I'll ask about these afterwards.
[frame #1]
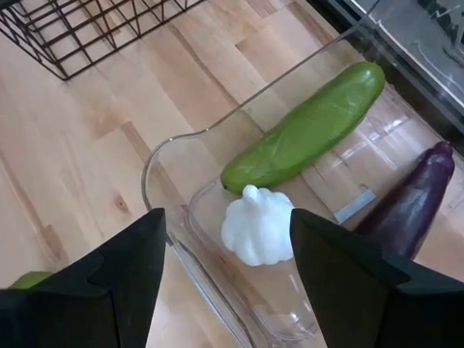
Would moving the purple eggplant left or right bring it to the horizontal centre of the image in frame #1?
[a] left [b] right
[a] left

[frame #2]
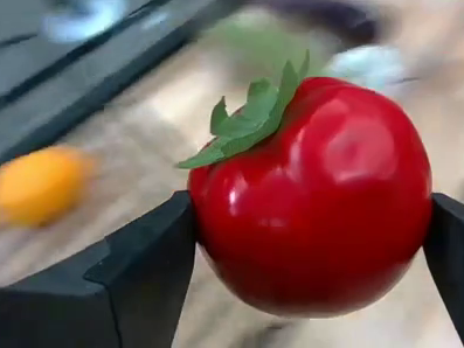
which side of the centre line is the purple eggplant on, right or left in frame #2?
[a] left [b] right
[b] right

